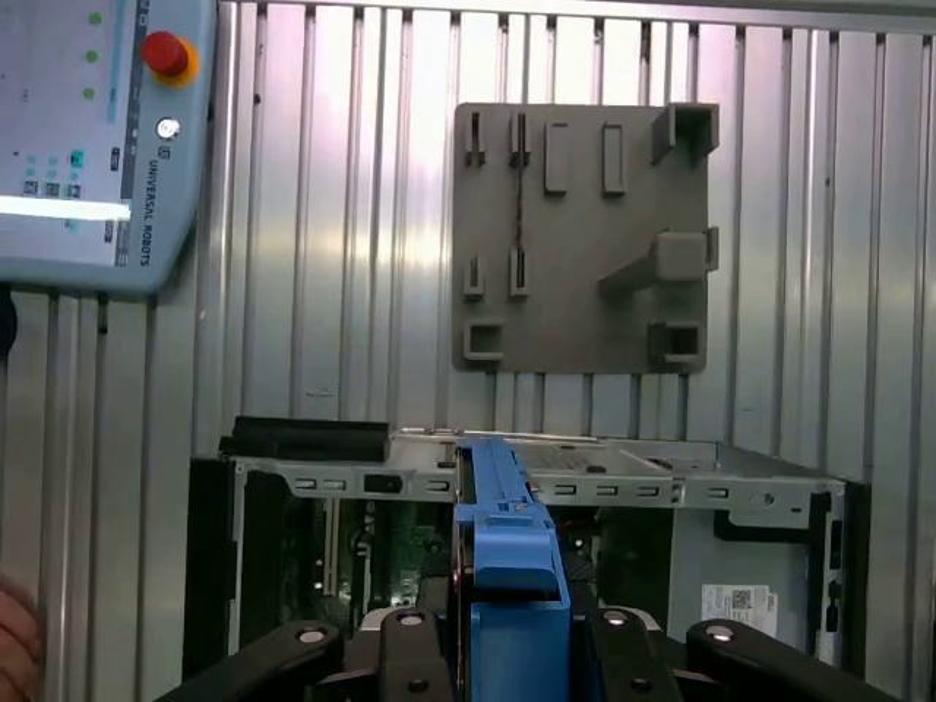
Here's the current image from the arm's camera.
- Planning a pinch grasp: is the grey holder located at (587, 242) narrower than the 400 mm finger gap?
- yes
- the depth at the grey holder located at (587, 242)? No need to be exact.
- It's about 471 mm away.
